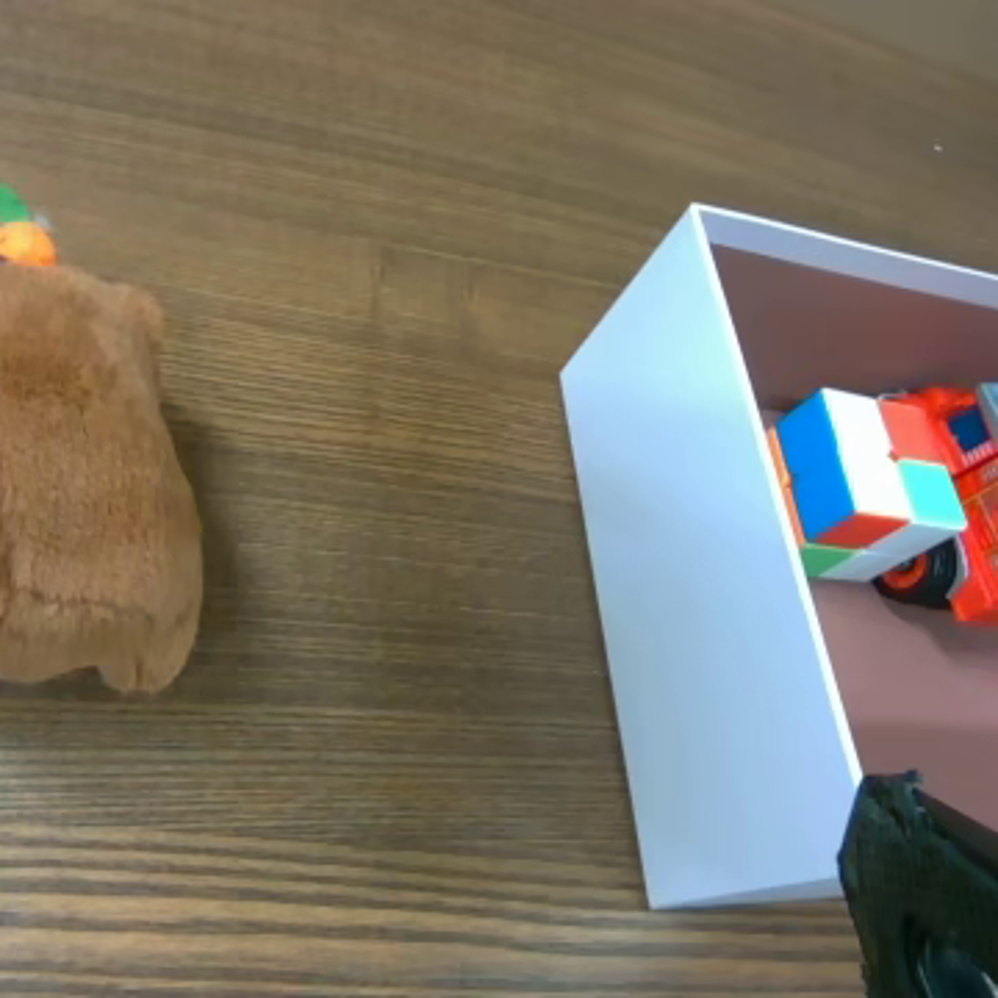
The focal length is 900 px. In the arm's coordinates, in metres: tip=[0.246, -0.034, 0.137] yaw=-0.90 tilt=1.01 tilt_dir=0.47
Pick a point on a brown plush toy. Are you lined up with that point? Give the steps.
Brown plush toy: at (12, 522)
Where the gripper would land, going straight down: (219, 926)
Gap right in the image ≈ -0.056 m
Gap up in the image ≈ 0.064 m
Image right, in the arm's axes = (cos(yaw), sin(yaw)) = (cos(-0.90), sin(-0.90)) = (0.622, -0.783)
Image up, in the arm's axes = (-sin(yaw), cos(yaw)) = (0.783, 0.622)
Move = gap right · image right + gap up · image up = -0.056 · (0.622, -0.783) + 0.064 · (0.783, 0.622) = (0.015, 0.084) m
New position = tip + move = (0.246, -0.034) + (0.015, 0.084) = (0.261, 0.050) m
Distance to move = √(0.015² + 0.084²) = 0.085 m
Lined up (within 0.02 m)? 0.085 ≥ 0.02, so no
